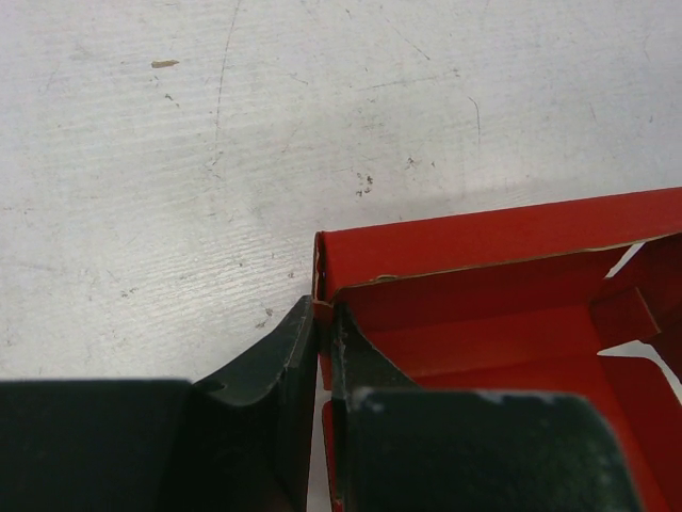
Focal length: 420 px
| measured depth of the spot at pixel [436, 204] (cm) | 20.6 |
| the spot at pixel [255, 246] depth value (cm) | 19.1 |
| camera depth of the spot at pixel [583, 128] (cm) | 22.4 |
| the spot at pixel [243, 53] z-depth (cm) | 20.3 |
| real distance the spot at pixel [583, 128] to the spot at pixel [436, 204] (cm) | 9.7 |
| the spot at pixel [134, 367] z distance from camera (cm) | 17.7 |
